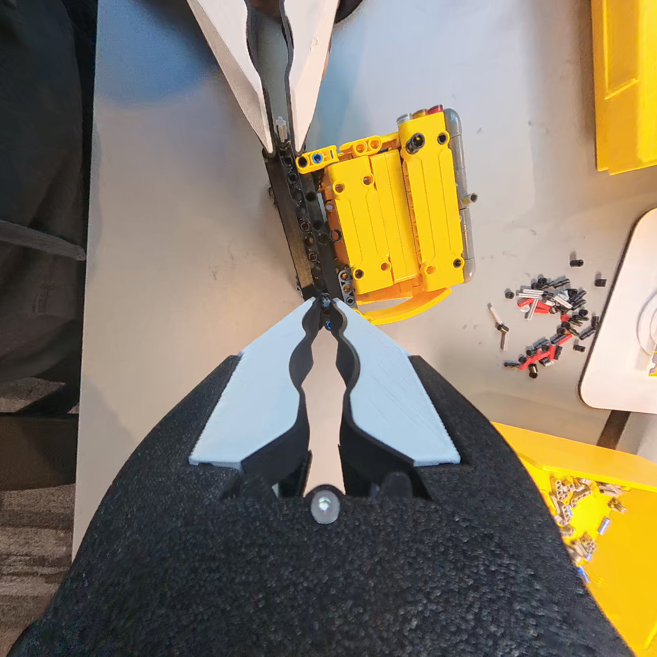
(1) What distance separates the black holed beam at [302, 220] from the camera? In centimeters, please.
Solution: 15.6 cm
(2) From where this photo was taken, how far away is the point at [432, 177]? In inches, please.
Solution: 5.8 in
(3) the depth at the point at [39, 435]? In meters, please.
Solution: 0.317 m
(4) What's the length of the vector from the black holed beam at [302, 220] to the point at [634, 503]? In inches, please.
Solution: 20.7 in
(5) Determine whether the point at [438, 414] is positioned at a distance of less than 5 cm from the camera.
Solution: no
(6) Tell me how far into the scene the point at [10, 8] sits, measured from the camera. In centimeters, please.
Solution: 16.1 cm
